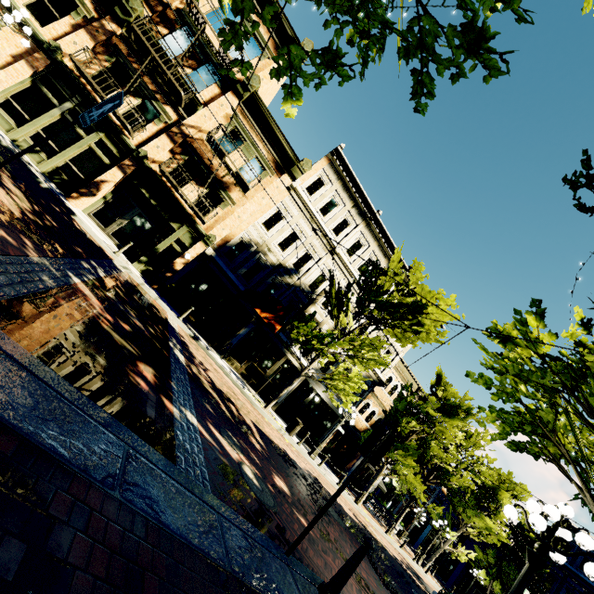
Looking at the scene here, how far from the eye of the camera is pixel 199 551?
2.38 m

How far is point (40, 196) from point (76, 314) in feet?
26.1

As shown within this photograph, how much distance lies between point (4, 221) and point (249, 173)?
45.1 ft

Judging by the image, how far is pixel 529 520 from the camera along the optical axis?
5.12 m

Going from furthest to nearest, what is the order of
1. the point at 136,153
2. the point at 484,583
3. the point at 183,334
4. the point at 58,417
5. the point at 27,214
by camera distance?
the point at 484,583 > the point at 136,153 > the point at 183,334 > the point at 27,214 > the point at 58,417

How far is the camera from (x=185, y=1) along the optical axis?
48.9 feet

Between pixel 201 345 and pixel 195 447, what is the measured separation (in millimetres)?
10555

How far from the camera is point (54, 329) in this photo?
3.53 m

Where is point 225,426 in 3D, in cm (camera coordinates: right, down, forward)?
(-163, 297, 682)

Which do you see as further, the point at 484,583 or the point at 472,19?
the point at 484,583

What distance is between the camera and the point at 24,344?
282 cm

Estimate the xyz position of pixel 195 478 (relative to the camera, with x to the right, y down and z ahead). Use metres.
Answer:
(-1.24, 2.21, 3.62)

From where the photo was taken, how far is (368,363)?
1688 cm

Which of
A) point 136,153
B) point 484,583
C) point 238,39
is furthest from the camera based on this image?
point 484,583

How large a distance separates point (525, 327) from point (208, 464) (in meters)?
6.02

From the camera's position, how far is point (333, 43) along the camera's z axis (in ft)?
7.93

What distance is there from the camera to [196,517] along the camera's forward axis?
272 centimetres

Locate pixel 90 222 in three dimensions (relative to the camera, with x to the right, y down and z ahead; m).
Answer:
(-9.83, -3.56, 14.13)

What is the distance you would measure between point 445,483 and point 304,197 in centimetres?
2159

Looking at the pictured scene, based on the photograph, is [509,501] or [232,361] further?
[509,501]

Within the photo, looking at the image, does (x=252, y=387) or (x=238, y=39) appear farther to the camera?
(x=252, y=387)

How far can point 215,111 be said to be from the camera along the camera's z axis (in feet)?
51.8

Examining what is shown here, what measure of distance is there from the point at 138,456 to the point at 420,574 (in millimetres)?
25190
